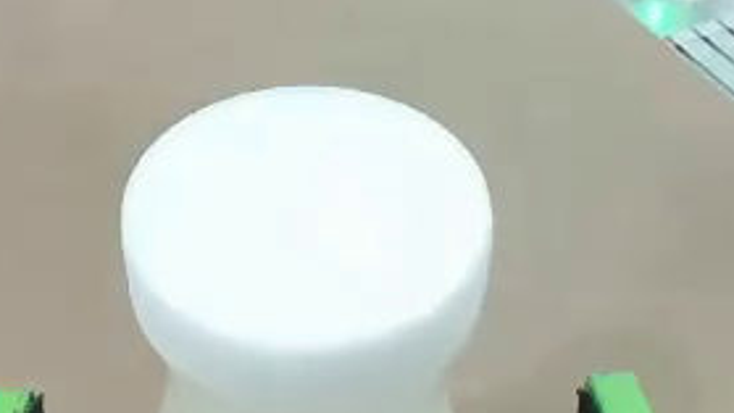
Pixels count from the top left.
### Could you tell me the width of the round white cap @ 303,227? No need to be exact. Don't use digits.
five centimetres

